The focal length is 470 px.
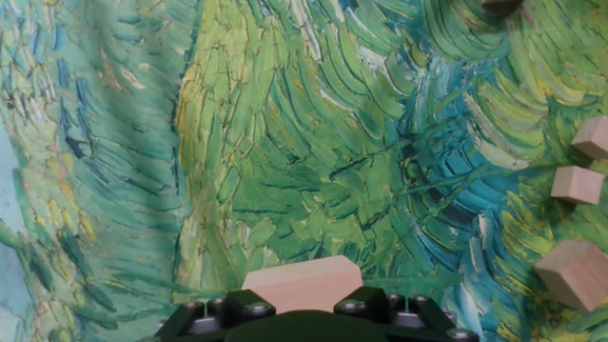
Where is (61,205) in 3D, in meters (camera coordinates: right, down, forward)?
(-0.144, 0.021, 0.287)

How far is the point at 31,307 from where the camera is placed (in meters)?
0.28

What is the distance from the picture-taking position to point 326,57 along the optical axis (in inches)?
11.91

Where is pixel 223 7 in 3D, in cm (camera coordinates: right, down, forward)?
(-5.0, -10.3, 30.0)

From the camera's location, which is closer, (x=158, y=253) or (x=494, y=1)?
(x=158, y=253)

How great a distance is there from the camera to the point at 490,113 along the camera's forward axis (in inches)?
12.09

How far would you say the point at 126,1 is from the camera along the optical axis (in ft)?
0.97

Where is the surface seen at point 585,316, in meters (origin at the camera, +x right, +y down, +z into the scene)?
(0.180, 0.093, 0.304)

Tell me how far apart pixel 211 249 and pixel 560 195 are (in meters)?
0.22

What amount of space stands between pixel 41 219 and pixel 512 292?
291mm

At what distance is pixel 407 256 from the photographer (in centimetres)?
29.8

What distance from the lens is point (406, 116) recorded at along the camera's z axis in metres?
0.30

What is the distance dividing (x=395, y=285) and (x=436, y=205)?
2.23 inches

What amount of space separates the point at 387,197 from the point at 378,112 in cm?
5.5

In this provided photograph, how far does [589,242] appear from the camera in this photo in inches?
11.13

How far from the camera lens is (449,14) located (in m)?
0.31

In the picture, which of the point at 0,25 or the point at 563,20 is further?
the point at 563,20

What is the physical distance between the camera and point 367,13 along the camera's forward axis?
0.30 m

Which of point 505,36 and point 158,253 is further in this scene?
point 505,36

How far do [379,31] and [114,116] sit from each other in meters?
0.17

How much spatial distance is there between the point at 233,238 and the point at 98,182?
8.7 centimetres
